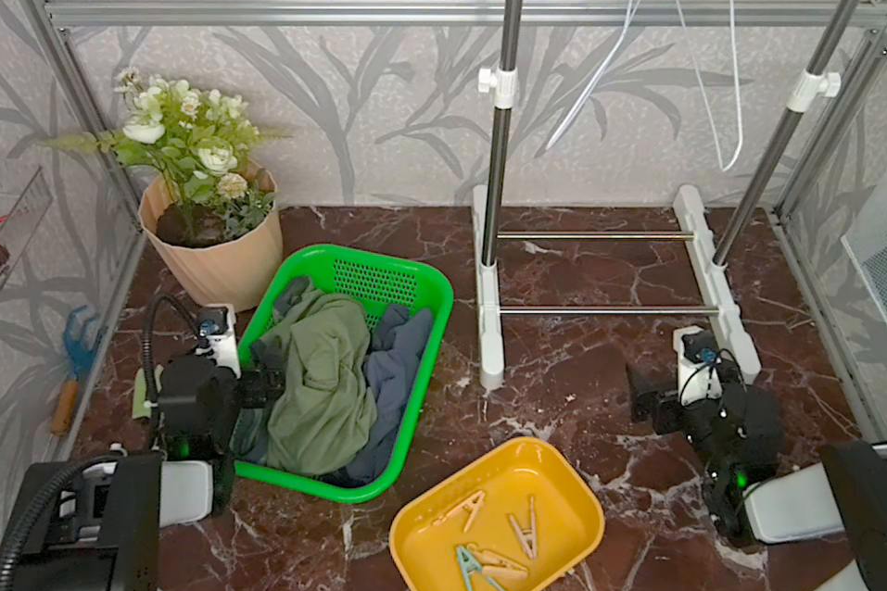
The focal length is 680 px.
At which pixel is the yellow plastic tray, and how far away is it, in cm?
(499, 525), 86.4 cm
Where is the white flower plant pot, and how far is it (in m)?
(209, 200), 0.995 m
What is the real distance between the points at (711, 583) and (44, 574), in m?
0.729
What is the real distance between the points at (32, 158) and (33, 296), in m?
0.198
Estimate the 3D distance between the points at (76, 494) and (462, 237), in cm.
78.8
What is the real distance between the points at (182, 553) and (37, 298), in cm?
42.7
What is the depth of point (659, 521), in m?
0.877
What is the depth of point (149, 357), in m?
0.691
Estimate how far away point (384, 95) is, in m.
1.096
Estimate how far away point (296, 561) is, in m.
0.847
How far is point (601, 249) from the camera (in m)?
1.177
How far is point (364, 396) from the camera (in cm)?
88.2
